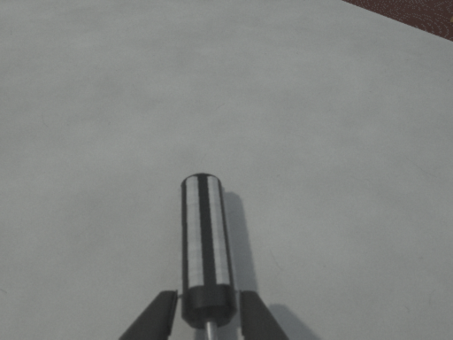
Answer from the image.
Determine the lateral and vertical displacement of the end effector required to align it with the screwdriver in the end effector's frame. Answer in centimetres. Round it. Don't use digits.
Left zero centimetres, up one centimetre.
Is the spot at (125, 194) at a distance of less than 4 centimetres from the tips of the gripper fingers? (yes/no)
No.
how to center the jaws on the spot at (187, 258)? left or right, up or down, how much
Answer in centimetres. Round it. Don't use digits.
Left one centimetre, up one centimetre.
